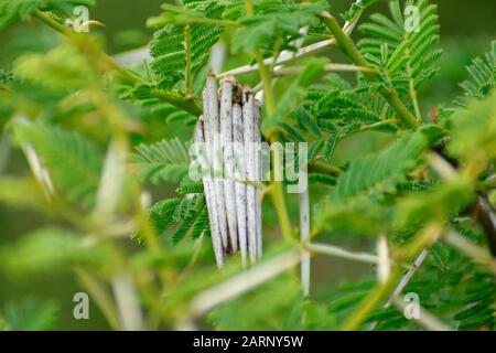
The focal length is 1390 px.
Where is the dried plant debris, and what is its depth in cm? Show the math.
Position in the image: (230, 169)
Edges: (226, 78), (244, 264)
Span in the image = sqrt((244 - 226)^2 + (264 - 78)^2) = 187 px
Physical span ≈ 4.4 cm
Depth = focal length * physical span / span in the image = 1390 * 4.4 / 187 = 32.7 cm
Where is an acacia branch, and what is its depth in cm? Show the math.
Position in the image: (369, 76)
Edges: (322, 13), (414, 126)
Span in the image = sqrt((414 - 322)^2 + (126 - 13)^2) = 146 px
Physical span ≈ 3.7 cm
Depth = focal length * physical span / span in the image = 1390 * 3.7 / 146 = 35.2 cm
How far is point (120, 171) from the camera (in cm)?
26.6
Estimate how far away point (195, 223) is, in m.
0.36
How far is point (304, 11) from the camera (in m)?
0.32
